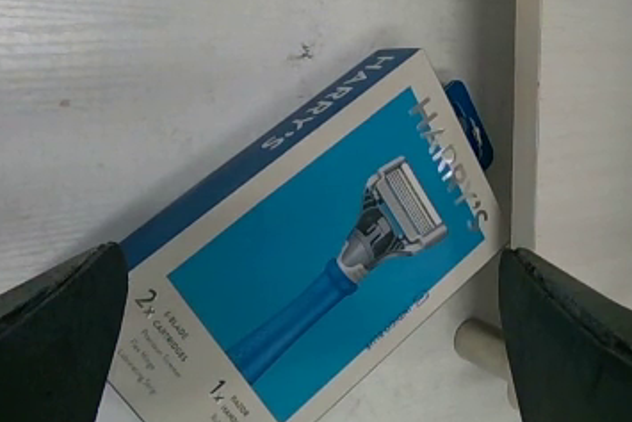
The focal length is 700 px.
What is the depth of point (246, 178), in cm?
28.2
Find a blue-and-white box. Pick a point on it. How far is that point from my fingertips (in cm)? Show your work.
Where the fingertips would meet: at (314, 259), depth ~ 14.9 cm
Blue-and-white box: at (283, 276), depth ~ 29.2 cm
Forward = object depth - fingertip depth = 29.2 - 14.9 = 14.3 cm
Right of the fingertips ~ -1.8 cm
Down from the fingertips ~ 2.4 cm
Straight-line distance = sqrt(forward**2 + right**2 + down**2) = sqrt(14.3**2 + (-1.8)**2 + 2.4**2) = 14.6 cm
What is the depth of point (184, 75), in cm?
29.4
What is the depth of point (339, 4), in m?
0.325
